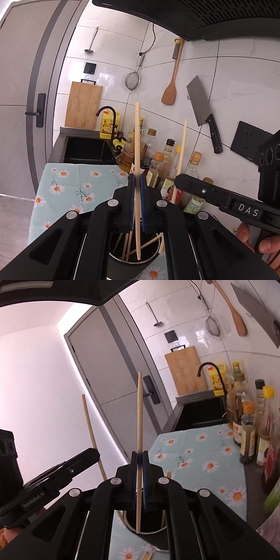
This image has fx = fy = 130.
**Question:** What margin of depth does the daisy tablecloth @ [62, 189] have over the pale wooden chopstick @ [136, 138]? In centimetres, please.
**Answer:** 28.6 cm

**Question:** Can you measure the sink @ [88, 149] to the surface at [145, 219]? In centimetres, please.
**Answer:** 104.7 cm

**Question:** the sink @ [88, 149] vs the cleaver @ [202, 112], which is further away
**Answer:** The sink

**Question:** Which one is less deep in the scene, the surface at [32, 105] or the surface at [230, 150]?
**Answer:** The surface at [230, 150]

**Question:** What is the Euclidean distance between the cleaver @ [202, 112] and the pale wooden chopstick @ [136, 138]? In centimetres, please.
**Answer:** 37.6 cm

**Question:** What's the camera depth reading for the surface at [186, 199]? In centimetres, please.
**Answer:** 41.3 cm

